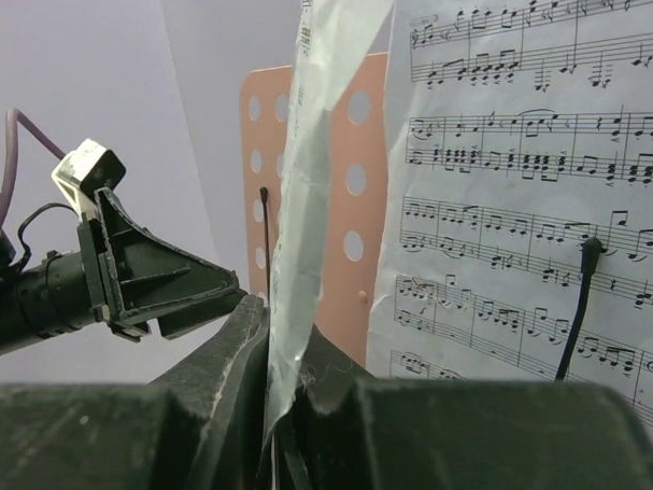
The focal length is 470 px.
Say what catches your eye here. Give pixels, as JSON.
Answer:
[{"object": "sheet-music page", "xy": [312, 120]}]

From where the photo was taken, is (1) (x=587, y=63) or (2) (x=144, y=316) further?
(2) (x=144, y=316)

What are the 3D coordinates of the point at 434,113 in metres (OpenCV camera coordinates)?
(0.051, -0.063, 0.230)

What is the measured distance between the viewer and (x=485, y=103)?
21.0 cm

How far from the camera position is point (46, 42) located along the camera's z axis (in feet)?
2.263

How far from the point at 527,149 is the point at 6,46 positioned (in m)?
0.766

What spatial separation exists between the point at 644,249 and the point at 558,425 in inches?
6.51

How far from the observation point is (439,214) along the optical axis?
0.236 meters

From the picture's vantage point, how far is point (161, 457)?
41 mm

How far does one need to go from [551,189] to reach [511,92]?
43 mm

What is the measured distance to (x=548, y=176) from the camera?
19.4cm

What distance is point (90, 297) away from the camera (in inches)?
12.59

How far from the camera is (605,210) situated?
179 millimetres

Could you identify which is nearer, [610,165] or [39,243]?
[610,165]

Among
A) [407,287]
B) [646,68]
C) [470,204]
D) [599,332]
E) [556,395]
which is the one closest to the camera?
[556,395]

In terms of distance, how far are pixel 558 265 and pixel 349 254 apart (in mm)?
141

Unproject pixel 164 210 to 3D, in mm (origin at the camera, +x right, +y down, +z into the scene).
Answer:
(-320, -68, 889)

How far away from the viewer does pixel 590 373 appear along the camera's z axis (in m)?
0.190
